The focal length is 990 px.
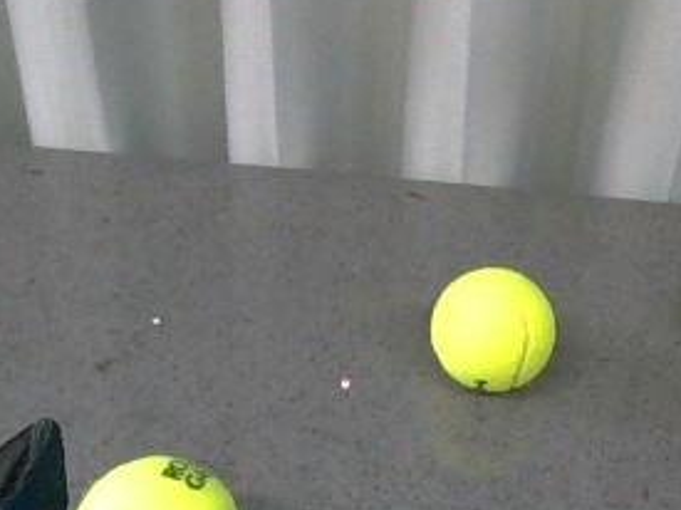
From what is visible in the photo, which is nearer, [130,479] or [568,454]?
[130,479]

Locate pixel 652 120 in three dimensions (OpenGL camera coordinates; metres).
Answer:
(0.224, 0.097, -0.702)

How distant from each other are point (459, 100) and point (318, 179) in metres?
0.12

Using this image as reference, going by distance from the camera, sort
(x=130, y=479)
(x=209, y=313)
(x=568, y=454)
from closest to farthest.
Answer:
(x=130, y=479)
(x=568, y=454)
(x=209, y=313)

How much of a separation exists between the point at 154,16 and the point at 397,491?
1.387 feet

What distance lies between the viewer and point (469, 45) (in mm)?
679

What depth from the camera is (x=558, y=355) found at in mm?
570

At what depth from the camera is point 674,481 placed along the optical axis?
485 mm

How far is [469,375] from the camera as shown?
0.52 metres

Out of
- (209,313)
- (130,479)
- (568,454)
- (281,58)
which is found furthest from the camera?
(281,58)

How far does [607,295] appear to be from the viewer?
62.8 cm

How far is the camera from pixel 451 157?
2.420 feet

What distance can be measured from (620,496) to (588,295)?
17.9cm

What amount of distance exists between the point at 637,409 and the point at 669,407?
1.9 cm

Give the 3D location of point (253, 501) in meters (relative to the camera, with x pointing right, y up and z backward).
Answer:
(-0.040, -0.115, -0.464)

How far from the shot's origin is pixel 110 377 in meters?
0.54

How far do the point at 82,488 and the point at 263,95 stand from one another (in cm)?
35.1

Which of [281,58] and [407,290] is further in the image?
[281,58]

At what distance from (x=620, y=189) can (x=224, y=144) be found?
0.31 meters

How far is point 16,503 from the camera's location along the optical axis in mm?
87

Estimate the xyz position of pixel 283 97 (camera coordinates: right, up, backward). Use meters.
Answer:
(-0.041, 0.114, -0.723)

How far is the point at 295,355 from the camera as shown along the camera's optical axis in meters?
0.56
